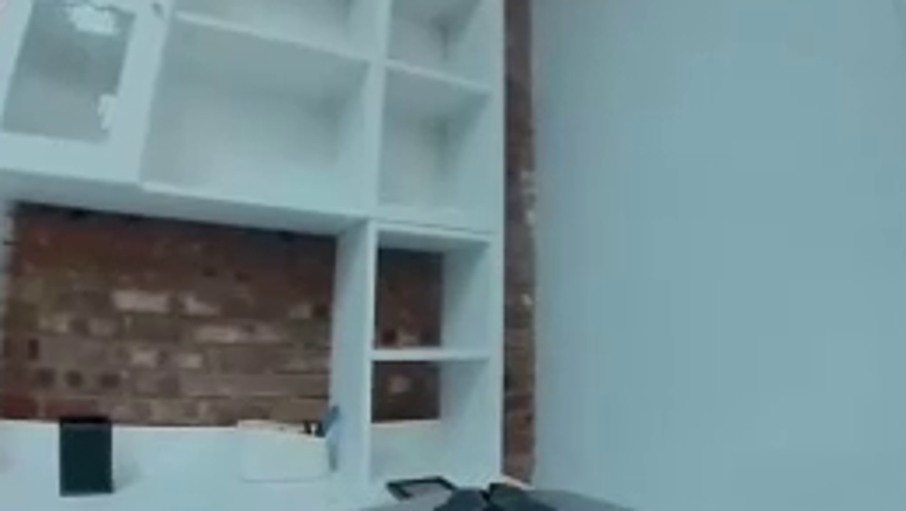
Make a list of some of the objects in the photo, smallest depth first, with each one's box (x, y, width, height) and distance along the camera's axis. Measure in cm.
- black rectangular box: [56, 416, 59, 81]; 69.9 cm
- small white box: [238, 424, 91, 59]; 90.1 cm

